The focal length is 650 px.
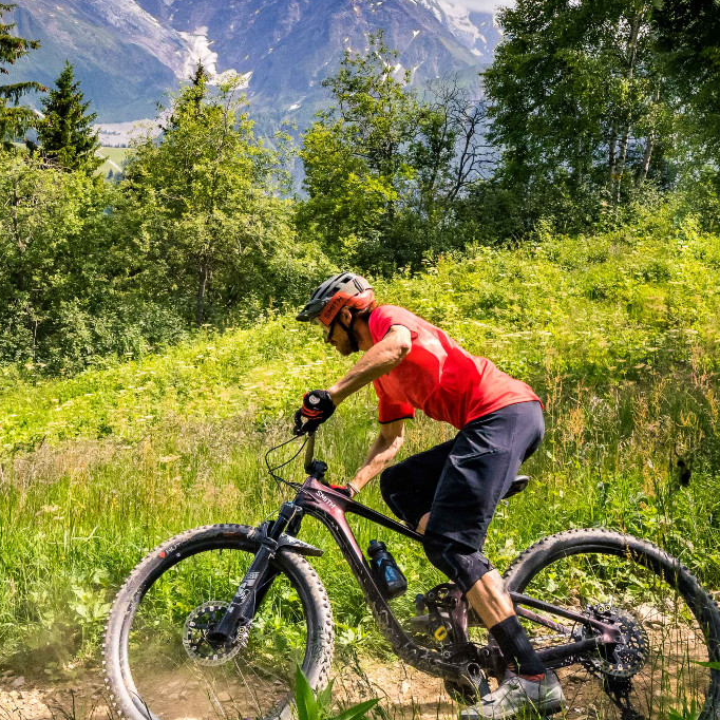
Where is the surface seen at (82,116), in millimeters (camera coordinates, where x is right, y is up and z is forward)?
(-18133, 15905, 44484)

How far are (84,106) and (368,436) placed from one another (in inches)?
1761

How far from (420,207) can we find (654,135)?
11.9m

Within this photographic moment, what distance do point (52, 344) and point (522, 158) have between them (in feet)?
80.5

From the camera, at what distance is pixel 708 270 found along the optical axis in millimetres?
12915

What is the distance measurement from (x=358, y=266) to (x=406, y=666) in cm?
2964

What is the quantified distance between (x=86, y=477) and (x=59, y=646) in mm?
1866

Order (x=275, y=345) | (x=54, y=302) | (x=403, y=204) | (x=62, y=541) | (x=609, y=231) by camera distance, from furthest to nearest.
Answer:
(x=403, y=204)
(x=54, y=302)
(x=609, y=231)
(x=275, y=345)
(x=62, y=541)

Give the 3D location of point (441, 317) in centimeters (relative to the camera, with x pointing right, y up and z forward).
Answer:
(173, 89, 1373)

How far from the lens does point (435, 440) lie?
5989 mm

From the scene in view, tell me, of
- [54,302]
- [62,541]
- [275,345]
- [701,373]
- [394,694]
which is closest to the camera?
[394,694]

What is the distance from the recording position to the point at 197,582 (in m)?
3.97

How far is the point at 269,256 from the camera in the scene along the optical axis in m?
30.5

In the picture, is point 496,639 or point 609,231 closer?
point 496,639

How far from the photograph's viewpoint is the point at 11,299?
94.4 feet

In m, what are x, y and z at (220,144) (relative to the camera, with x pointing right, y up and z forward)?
(-6.40, 9.89, 30.87)

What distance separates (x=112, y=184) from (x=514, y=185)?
69.1 ft

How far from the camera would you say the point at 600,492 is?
504 cm

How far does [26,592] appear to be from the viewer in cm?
412

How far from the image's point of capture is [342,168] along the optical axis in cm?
3642

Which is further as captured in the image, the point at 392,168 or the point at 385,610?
the point at 392,168

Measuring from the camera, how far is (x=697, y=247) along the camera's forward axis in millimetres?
15063

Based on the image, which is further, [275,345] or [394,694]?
[275,345]
